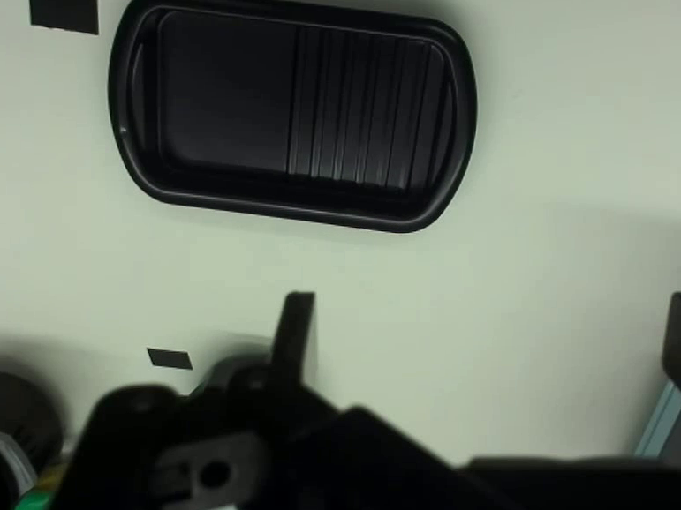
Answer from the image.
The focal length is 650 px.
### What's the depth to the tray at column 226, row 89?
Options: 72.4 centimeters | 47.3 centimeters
47.3 centimeters

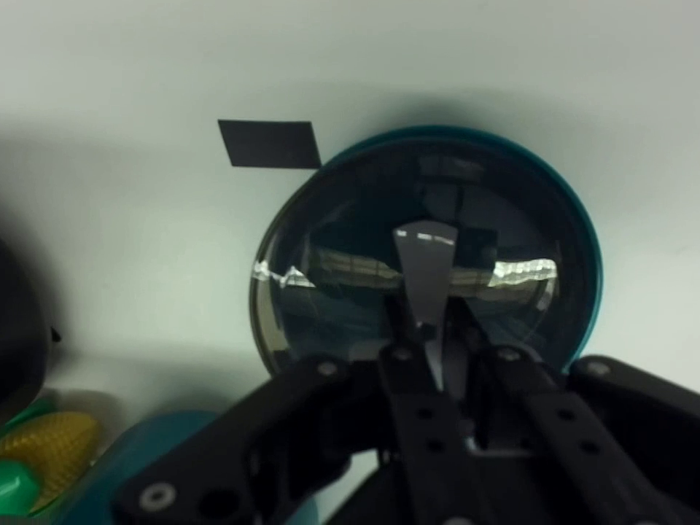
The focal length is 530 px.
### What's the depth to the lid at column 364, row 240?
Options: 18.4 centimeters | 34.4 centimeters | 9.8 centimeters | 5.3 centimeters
18.4 centimeters

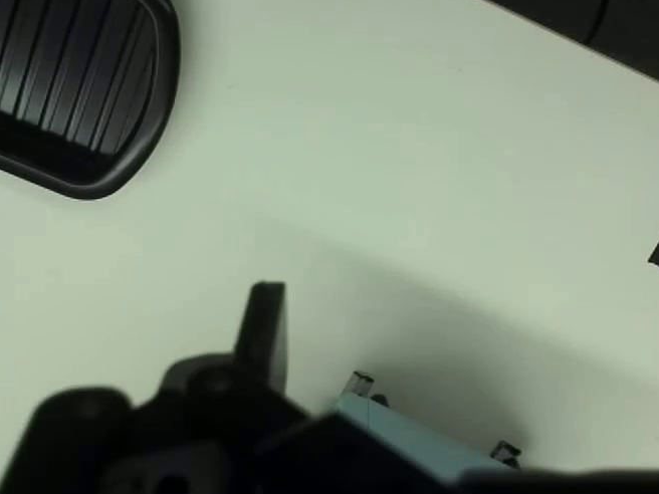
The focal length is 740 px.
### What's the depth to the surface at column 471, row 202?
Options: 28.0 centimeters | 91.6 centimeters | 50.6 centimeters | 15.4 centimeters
50.6 centimeters

